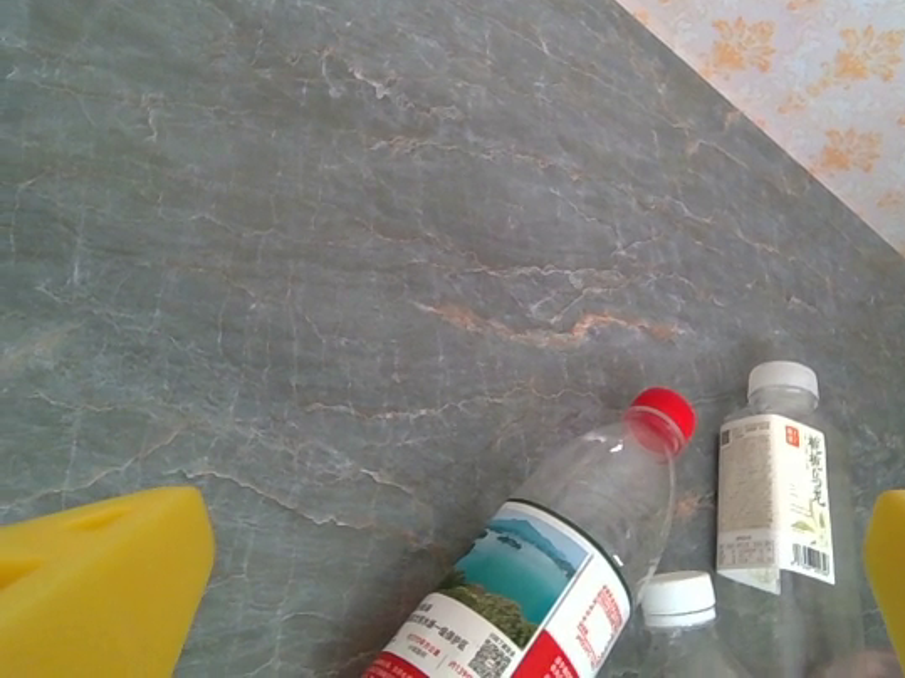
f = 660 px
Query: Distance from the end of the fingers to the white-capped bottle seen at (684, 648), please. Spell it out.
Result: twenty-three centimetres
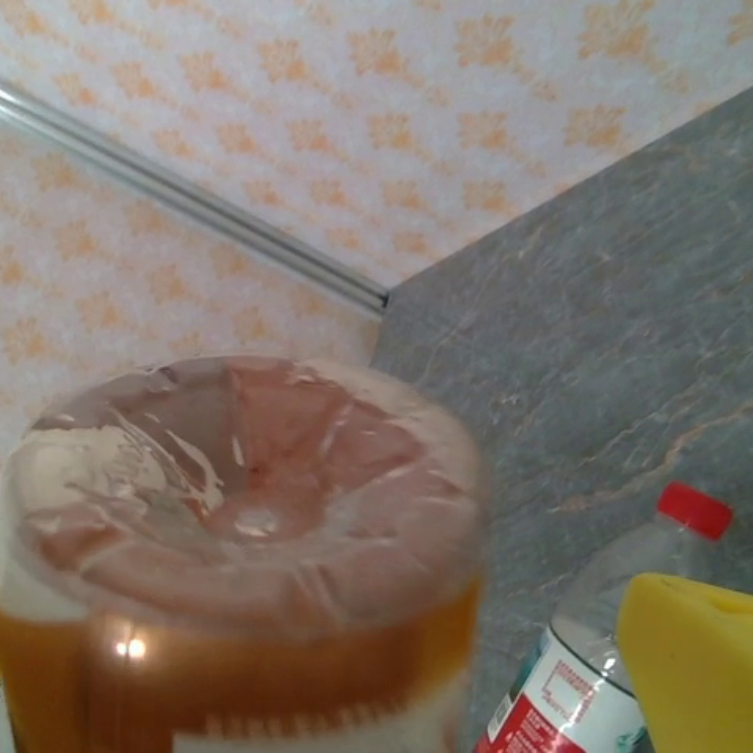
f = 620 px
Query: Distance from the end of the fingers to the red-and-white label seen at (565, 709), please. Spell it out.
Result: twenty-eight centimetres
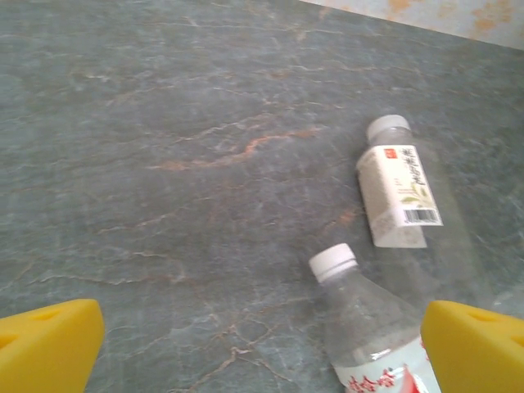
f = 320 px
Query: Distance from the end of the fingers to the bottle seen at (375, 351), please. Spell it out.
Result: thirteen centimetres
